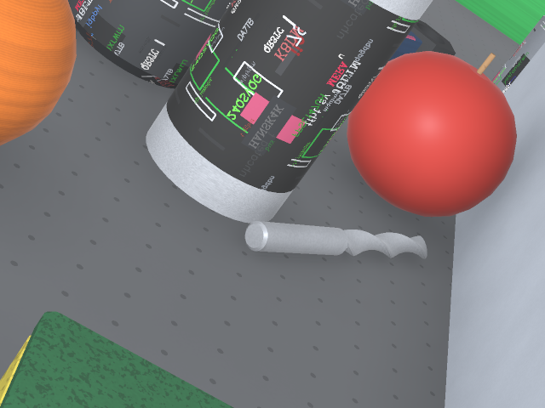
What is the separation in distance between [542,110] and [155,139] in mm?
205

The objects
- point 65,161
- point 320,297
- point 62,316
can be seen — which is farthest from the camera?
point 320,297

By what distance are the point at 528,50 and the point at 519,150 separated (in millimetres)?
220

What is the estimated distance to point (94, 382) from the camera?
0.212m

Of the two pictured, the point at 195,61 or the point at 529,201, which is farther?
the point at 529,201

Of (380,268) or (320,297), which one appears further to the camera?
(380,268)

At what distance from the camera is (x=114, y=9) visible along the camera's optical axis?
0.413 metres

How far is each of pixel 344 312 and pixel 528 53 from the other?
37.4cm

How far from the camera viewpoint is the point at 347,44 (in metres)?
0.346

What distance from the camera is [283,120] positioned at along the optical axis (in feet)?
1.173

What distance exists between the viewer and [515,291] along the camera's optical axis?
0.366 meters

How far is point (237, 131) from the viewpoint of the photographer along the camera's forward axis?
36.0 cm

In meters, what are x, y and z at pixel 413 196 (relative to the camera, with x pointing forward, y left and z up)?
(0.455, -0.060, 0.003)

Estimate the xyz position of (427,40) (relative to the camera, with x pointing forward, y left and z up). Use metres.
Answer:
(0.716, -0.104, 0.110)

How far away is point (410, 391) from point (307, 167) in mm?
87

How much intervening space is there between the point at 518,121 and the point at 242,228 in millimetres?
209

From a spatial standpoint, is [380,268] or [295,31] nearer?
[295,31]

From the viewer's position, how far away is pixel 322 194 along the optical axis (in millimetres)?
444

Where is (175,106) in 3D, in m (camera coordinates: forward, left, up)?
(0.374, 0.034, 0.034)

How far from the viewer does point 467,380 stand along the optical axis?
353mm

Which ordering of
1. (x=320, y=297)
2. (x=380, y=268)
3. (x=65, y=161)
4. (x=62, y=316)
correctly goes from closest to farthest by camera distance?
(x=62, y=316) → (x=65, y=161) → (x=320, y=297) → (x=380, y=268)

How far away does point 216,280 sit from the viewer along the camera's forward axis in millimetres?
336

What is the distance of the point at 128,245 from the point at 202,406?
0.104 metres
